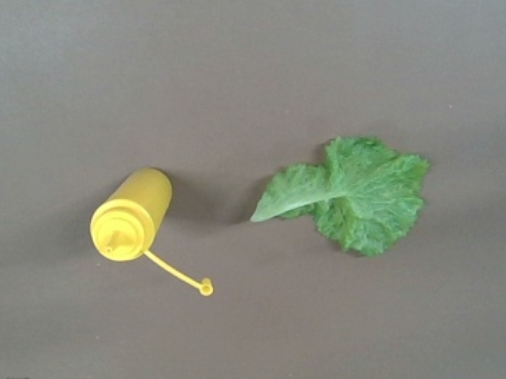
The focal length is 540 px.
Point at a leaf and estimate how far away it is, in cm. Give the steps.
Position in the image: (357, 194)
Endpoints: (284, 170), (418, 214)
Span in pixels = √((418 - 284)² + (214 - 170)²) = 141 px
Real span ≈ 14.0 cm
Depth = focal length × real span / span in pixels = 540 × 14.0 / 141 = 53.6 cm
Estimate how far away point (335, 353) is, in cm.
57.8
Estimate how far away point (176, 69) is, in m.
0.500
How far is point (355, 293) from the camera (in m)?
0.560
